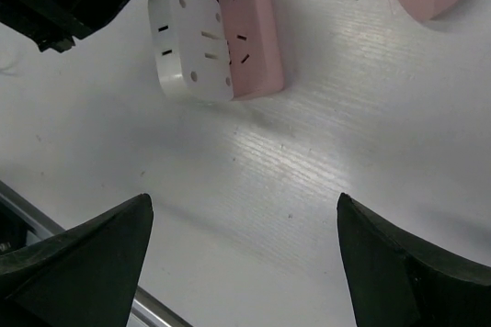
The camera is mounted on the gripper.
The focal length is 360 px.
Input: State the position of the white adapter relative to the fingertips of the gripper as x, y, z values in mm, with the camera axes being x right, y down, z forward.
Output: -29, -76, 45
